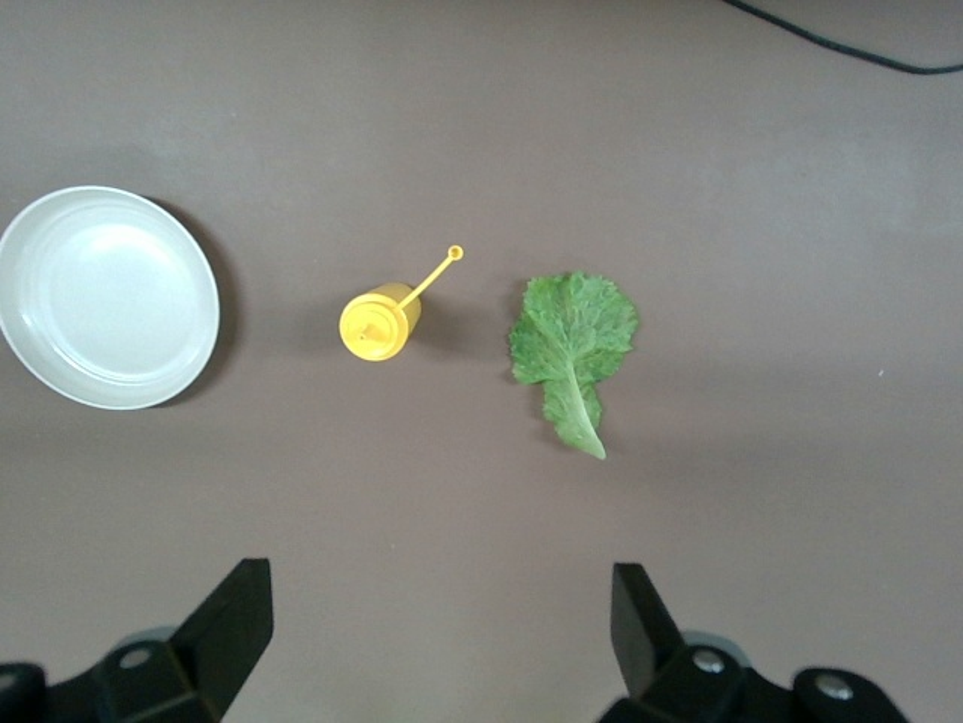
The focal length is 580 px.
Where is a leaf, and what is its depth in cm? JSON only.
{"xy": [569, 339], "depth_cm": 53.1}
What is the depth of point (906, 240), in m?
0.538
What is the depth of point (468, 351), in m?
0.554
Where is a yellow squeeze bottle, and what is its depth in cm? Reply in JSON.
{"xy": [376, 324], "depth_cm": 39.5}
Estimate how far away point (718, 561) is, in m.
0.603
